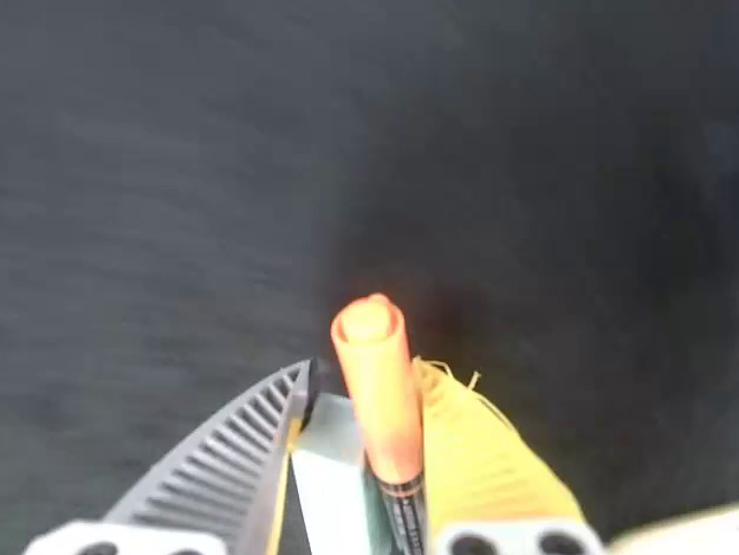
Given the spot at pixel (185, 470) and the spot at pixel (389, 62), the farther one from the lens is the spot at pixel (389, 62).
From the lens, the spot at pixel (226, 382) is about 15.7 cm away.
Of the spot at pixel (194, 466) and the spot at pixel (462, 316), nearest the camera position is the spot at pixel (194, 466).
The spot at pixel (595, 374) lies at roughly 15.5 cm from the camera.
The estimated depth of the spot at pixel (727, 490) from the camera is 16.9 cm.
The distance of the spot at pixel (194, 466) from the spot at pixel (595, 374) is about 11.4 cm.
